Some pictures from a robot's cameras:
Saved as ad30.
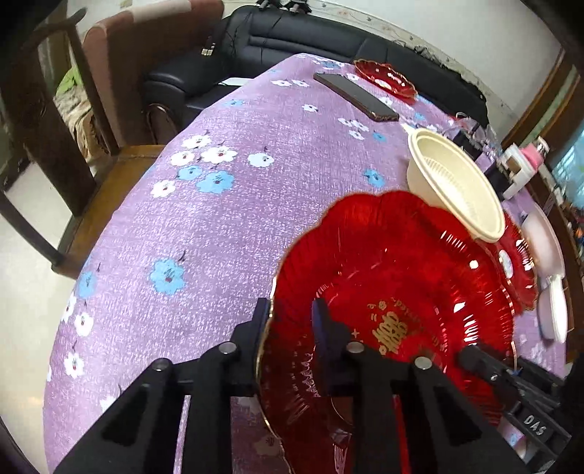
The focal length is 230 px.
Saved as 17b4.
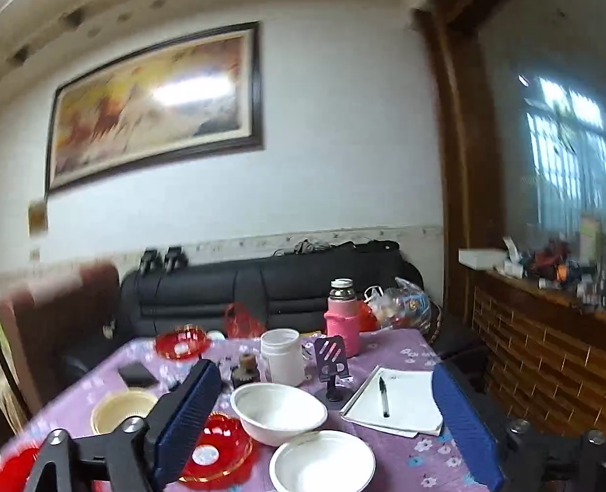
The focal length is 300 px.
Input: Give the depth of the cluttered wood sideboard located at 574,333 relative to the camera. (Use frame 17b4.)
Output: 55.0 cm
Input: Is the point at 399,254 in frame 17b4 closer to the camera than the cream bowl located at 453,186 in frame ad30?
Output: No
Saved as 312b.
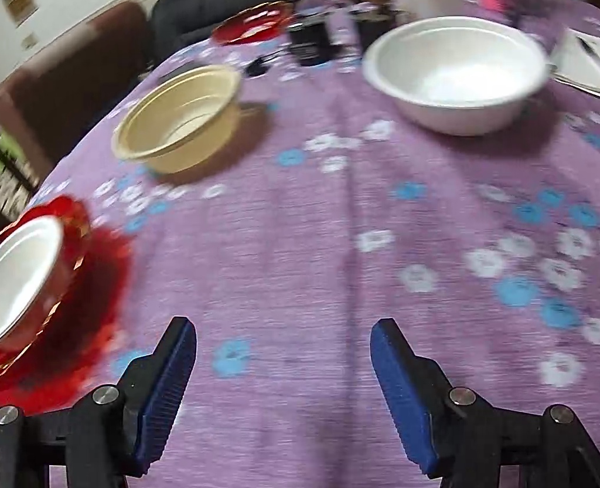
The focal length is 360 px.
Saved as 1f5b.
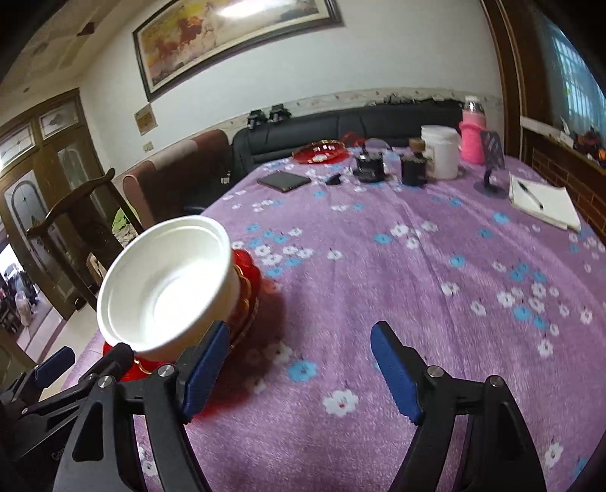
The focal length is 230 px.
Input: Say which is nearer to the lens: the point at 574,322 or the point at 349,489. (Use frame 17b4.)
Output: The point at 349,489
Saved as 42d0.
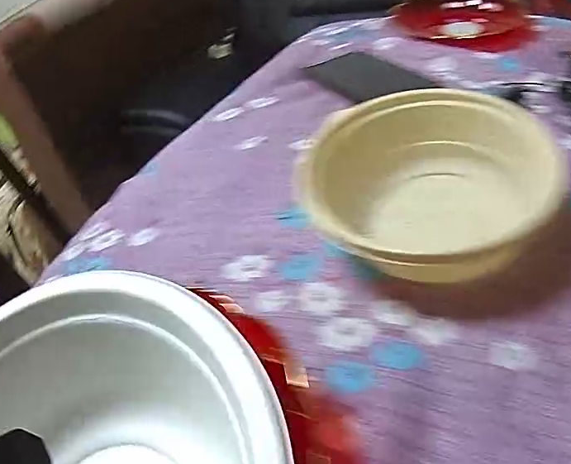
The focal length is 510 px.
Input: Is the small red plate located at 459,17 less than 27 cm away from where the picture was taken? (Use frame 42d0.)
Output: No
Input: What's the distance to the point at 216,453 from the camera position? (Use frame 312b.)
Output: 15.3 cm
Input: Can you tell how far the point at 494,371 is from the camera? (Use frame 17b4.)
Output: 94.6 cm
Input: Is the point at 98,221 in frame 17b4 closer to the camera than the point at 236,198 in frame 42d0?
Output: No
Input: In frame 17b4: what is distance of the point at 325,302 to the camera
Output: 160.2 cm
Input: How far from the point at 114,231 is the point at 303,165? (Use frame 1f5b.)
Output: 257.5 cm
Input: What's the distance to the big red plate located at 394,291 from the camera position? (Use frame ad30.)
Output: 15.0 cm
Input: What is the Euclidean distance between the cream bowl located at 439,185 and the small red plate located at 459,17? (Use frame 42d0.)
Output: 38.4 cm
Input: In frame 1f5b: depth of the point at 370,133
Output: 125.6 cm
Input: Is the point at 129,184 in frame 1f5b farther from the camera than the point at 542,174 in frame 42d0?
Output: Yes
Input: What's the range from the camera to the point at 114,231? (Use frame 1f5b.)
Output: 204.7 cm
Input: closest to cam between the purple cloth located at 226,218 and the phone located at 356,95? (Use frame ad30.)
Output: The purple cloth
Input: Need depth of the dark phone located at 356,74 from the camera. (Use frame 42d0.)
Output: 49.5 cm
